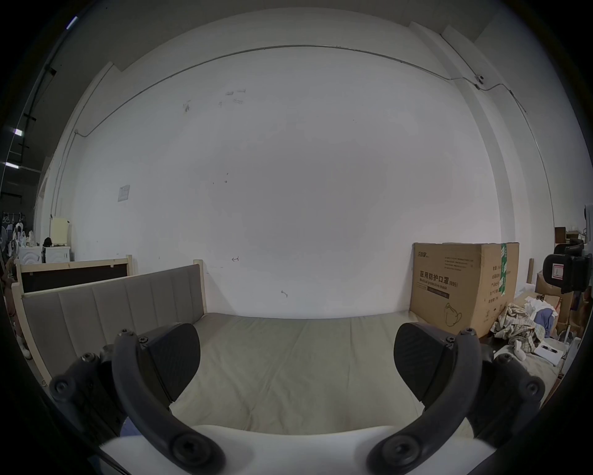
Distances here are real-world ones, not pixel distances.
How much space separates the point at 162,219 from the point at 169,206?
4.99 inches

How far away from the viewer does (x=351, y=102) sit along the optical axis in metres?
1.135

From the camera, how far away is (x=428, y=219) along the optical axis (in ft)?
3.591

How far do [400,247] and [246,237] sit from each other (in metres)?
1.078

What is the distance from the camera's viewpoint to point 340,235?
1124 millimetres

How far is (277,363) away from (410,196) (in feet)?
4.402

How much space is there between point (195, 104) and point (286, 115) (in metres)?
0.981

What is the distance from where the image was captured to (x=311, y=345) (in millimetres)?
756

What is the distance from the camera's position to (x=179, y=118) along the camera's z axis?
1203mm

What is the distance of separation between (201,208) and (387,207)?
134.0 cm

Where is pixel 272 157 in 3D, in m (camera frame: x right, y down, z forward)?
(-0.170, -0.569, 1.152)

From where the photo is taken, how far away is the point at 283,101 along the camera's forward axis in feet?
3.810

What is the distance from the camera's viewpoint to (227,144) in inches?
46.07

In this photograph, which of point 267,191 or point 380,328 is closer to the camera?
point 380,328

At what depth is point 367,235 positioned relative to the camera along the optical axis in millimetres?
1117

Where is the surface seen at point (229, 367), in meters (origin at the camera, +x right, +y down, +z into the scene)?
(-0.273, 0.521, 0.548)

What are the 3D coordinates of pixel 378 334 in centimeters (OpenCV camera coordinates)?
(44.8, 52.9, 80.7)

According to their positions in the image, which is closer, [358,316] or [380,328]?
[380,328]

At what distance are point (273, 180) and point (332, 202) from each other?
0.426 metres

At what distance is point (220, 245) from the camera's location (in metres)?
1.153

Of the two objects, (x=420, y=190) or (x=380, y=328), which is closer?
(x=380, y=328)
